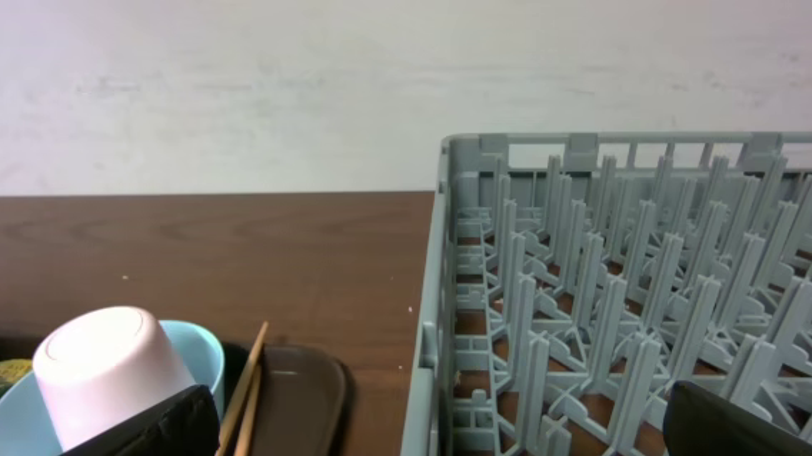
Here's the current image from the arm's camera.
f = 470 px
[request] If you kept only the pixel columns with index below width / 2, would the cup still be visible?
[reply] yes
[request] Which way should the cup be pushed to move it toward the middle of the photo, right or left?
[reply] right
